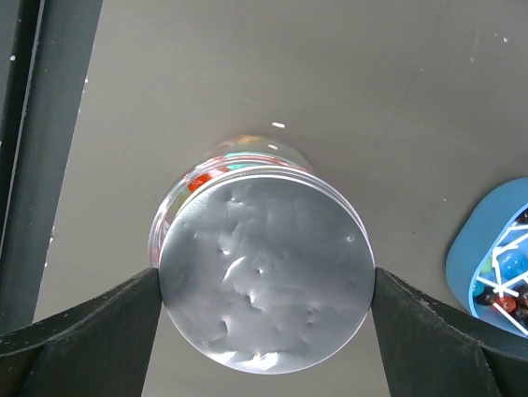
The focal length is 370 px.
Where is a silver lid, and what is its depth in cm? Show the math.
Position in the image: (268, 273)
Edges: (159, 270), (374, 270)
Apparent size = 374 - 159 = 215 px
Actual size: about 8.4 cm
Distance from the camera = focal length * actual size / apparent size = 370 * 8.4 / 215 = 14.5 cm
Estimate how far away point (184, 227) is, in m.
0.138
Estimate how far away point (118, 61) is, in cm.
21.5
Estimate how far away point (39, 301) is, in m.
0.266
